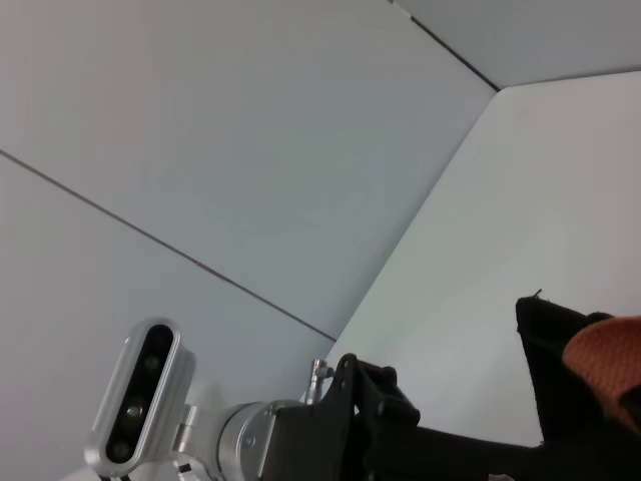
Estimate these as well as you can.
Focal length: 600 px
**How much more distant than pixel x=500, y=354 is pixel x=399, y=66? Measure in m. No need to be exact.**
approx. 0.25 m

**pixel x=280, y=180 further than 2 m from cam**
no

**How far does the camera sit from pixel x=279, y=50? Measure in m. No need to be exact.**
approx. 0.74 m

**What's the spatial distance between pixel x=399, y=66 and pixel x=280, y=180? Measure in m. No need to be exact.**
approx. 0.21 m

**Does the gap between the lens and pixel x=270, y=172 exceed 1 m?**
no

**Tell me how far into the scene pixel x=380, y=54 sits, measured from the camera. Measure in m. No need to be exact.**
approx. 0.78 m

